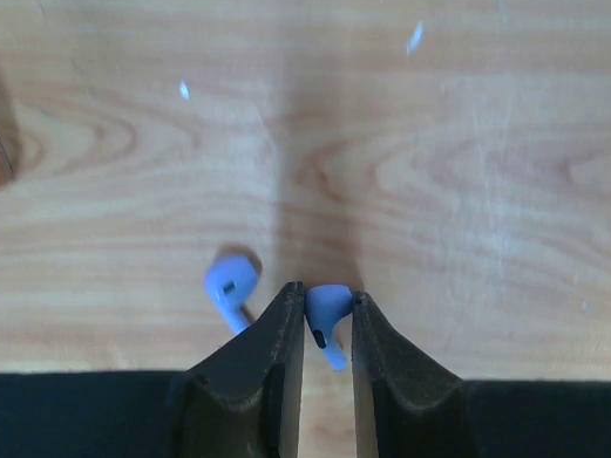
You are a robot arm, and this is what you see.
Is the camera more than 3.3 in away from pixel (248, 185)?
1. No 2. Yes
2.
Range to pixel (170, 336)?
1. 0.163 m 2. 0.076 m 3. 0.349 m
1.
